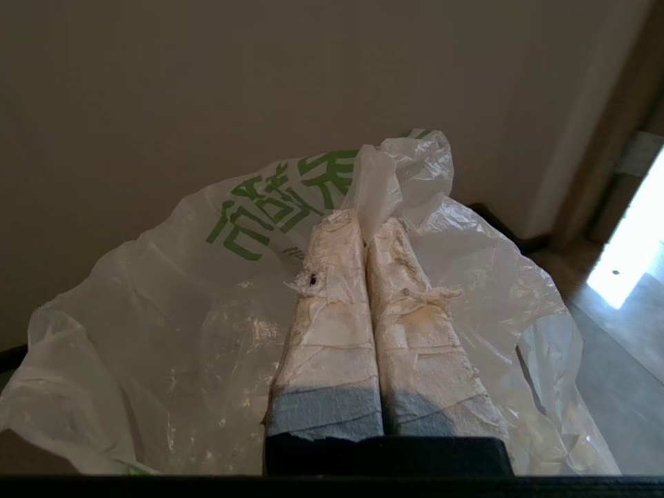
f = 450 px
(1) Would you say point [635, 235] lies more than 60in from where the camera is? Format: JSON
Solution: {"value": false}
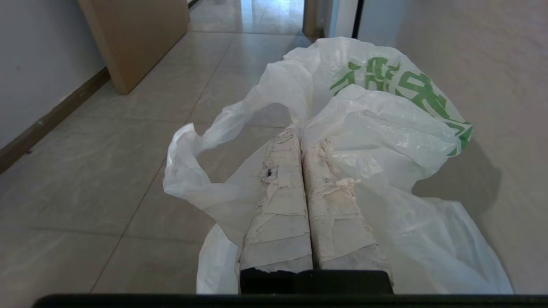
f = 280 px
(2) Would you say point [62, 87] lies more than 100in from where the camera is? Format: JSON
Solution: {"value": false}
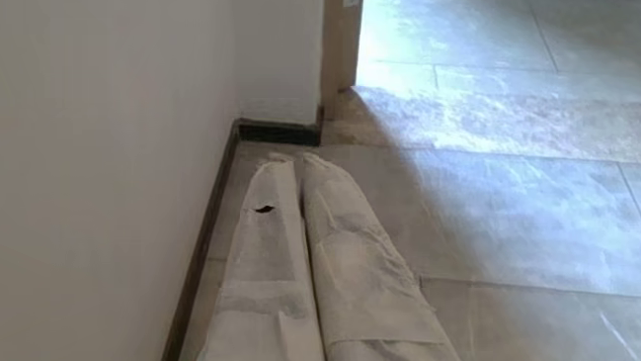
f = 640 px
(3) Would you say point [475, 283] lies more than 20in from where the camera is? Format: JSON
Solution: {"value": true}
